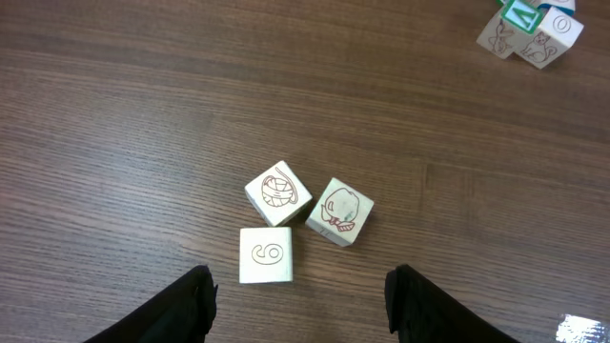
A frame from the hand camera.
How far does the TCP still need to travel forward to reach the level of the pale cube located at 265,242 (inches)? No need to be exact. Still 3 inches.
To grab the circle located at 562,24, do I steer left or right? Confirmed: right.
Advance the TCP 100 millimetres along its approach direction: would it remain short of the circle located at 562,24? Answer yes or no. Yes.
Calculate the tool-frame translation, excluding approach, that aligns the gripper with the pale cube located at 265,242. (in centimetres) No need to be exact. Go 2 centimetres left and 4 centimetres down.
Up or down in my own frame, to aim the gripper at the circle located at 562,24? Shift up.
